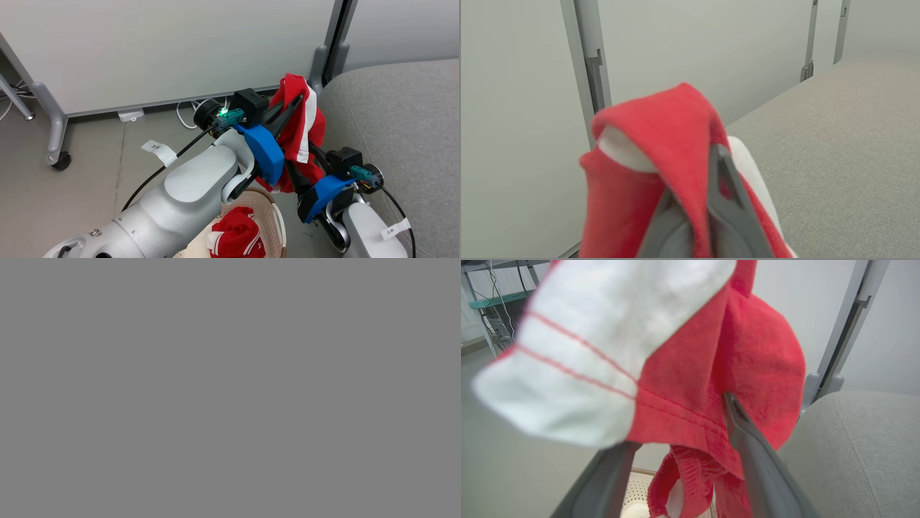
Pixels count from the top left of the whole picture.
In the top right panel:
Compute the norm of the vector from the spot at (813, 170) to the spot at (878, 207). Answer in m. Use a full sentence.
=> The straight-line distance between the spot at (813, 170) and the spot at (878, 207) is 0.11 m.
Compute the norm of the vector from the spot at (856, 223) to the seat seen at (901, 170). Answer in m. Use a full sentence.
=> The straight-line distance between the spot at (856, 223) and the seat seen at (901, 170) is 0.15 m.
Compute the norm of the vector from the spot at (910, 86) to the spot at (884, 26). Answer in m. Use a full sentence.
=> The straight-line distance between the spot at (910, 86) and the spot at (884, 26) is 0.65 m.
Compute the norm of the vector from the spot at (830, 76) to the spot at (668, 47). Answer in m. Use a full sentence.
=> The straight-line distance between the spot at (830, 76) and the spot at (668, 47) is 0.46 m.
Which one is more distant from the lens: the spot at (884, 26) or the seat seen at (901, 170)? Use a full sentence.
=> Of the spot at (884, 26) and the seat seen at (901, 170), the camera is farther from the spot at (884, 26).
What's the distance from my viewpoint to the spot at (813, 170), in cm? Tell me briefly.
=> The spot at (813, 170) is at a depth of 54 cm.
